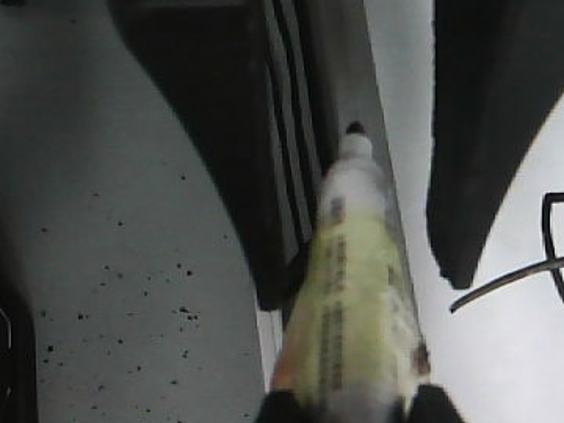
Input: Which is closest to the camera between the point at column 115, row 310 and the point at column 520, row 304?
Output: The point at column 520, row 304
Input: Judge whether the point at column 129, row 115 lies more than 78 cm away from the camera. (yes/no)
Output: Yes
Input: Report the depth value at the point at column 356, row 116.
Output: Approximately 30.9 cm
